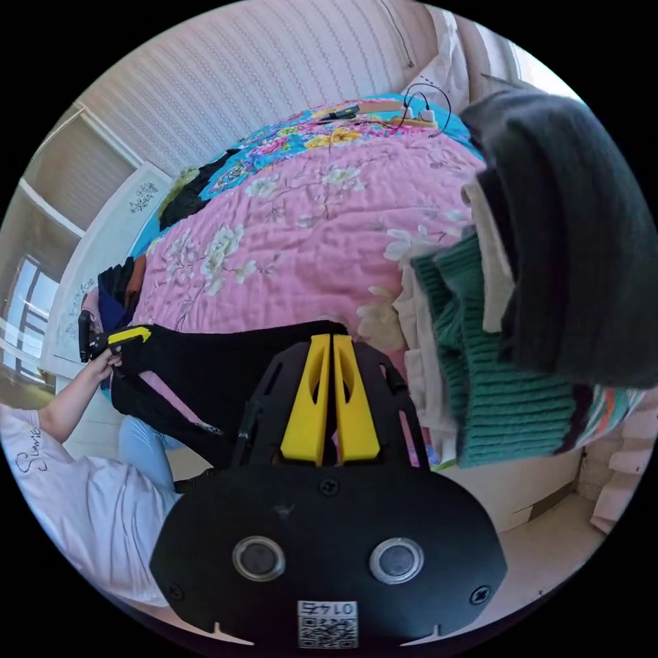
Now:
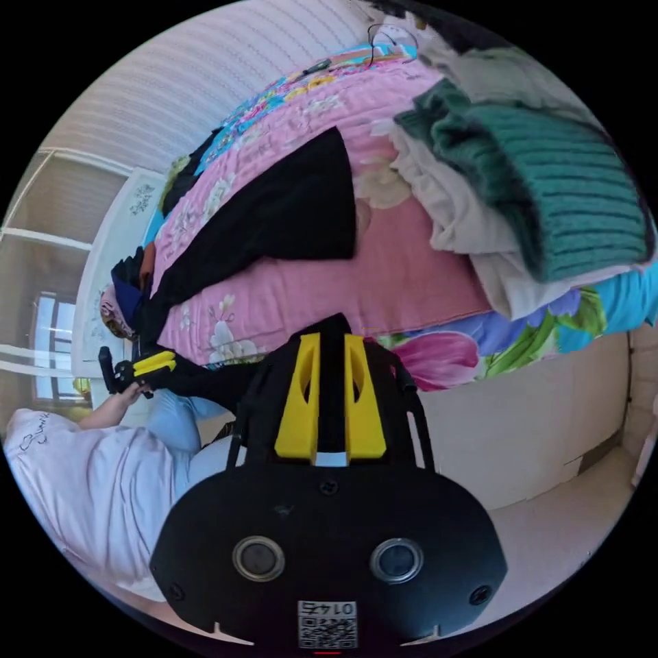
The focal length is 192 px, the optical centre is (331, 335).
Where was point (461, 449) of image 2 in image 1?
hidden
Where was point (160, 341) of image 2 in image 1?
[142, 374]
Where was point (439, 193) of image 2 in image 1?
[423, 380]
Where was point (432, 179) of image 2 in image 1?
[422, 360]
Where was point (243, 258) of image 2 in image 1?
[249, 350]
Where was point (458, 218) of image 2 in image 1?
[427, 413]
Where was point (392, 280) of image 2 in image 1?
hidden
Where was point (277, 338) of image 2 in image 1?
hidden
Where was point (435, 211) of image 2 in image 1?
[416, 391]
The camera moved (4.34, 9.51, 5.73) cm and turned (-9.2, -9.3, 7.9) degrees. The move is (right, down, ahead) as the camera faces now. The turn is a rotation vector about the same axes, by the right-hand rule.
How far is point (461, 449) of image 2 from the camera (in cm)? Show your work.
Same point in image 1: hidden, so can't triangulate
Depth by eye ≈ 50.3 cm
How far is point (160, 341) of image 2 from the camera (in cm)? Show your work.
Same point in image 1: (142, 374)
Lens distortion: too large to triangulate
Depth by eye ≈ 43.9 cm
